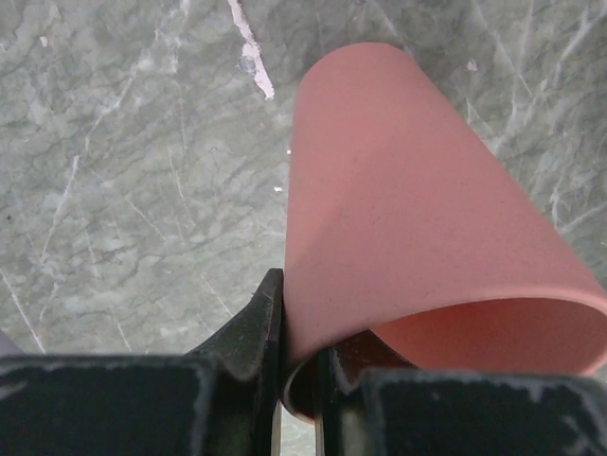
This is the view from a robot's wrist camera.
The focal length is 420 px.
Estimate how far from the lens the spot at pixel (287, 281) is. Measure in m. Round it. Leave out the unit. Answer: 0.11
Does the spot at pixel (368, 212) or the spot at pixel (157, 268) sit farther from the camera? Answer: spot at pixel (157, 268)
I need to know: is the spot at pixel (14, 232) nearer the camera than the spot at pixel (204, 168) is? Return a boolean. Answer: False
